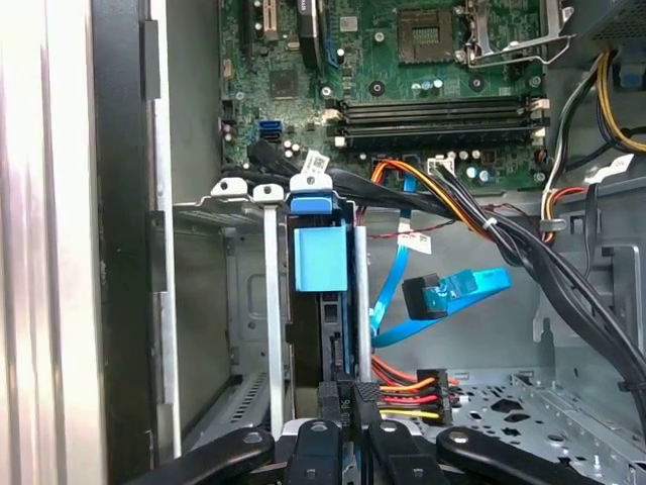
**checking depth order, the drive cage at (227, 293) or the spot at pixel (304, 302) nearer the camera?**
the spot at pixel (304, 302)

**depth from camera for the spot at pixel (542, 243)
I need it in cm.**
~23.4 centimeters

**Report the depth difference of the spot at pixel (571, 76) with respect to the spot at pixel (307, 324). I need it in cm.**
~13.4 centimeters

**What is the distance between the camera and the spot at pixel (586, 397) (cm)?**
~26.4 centimeters

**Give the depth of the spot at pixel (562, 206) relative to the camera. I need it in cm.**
~26.9 centimeters

